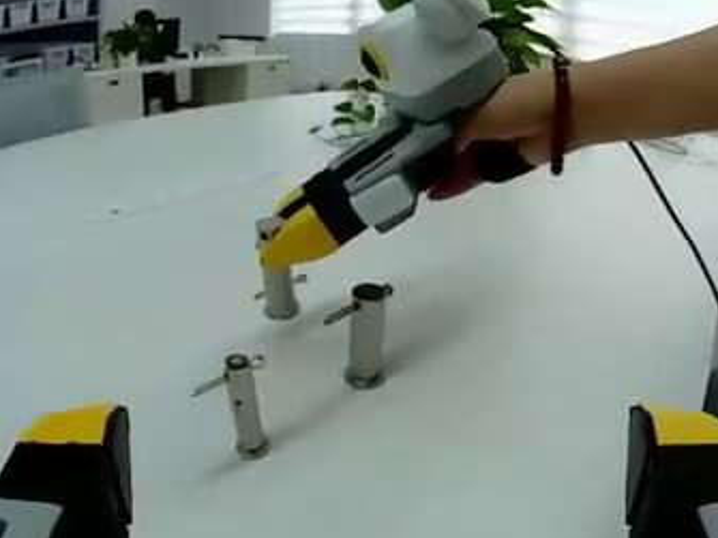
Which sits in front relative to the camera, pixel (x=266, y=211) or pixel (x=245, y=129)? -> pixel (x=266, y=211)
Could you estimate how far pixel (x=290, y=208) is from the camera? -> around 28.4 centimeters
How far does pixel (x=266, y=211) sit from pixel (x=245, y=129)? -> around 44.8 centimeters
